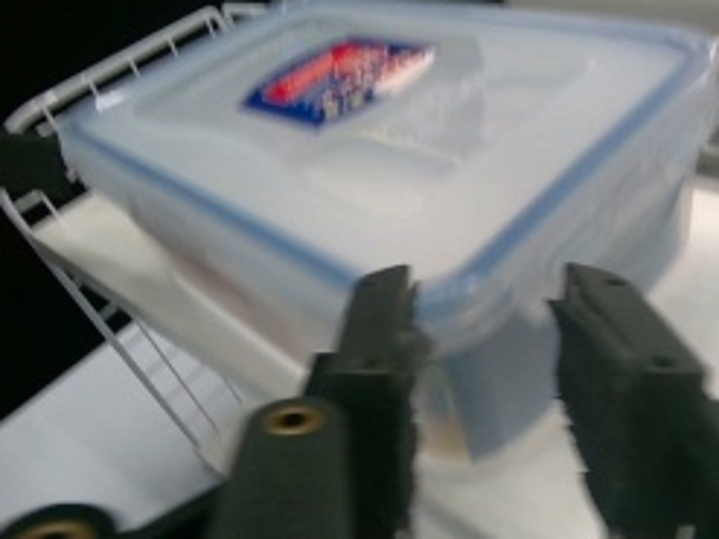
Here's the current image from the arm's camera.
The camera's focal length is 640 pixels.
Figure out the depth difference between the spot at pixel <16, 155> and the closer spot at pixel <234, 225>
roughly 11.2 cm
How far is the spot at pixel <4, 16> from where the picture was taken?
roughly 99.6 cm
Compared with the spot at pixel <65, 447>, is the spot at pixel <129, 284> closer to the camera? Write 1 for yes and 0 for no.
1
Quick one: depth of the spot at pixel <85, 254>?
roughly 30.7 cm
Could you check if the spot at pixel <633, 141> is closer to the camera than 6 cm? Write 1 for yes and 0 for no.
0
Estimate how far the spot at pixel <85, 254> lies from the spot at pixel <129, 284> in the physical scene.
roughly 4.4 cm
